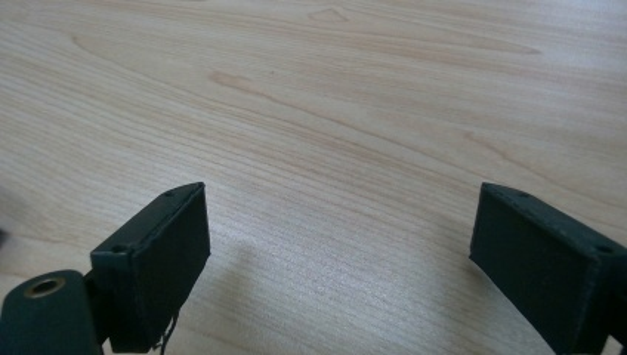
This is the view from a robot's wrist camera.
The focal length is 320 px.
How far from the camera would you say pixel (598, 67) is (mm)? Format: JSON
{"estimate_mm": 141}
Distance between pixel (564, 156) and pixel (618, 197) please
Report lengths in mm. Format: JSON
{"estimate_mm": 21}
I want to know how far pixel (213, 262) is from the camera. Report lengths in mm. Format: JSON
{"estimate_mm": 111}
